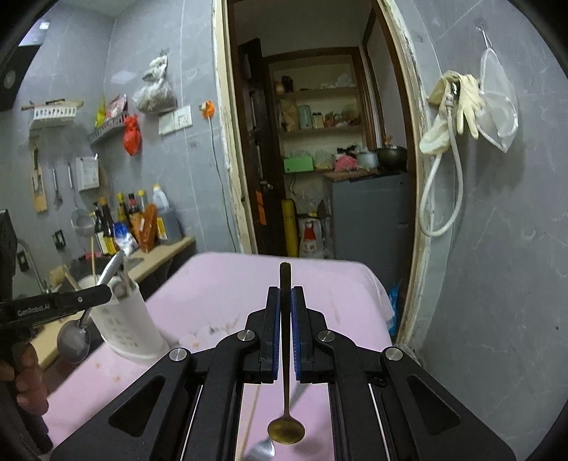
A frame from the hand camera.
1. I'd like to know which is nearer the camera: the grey cabinet at pixel (369, 213) or the surface at (370, 142). Answer in a sentence.
It's the grey cabinet at pixel (369, 213).
2. I'd like to know which is nearer the camera: the caddy at pixel (124, 326) or the surface at (260, 350). Answer in a sentence.
It's the surface at (260, 350).
3. I'd like to know which is nearer the camera: the surface at (200, 177) or the surface at (304, 356). Answer in a sentence.
It's the surface at (304, 356).
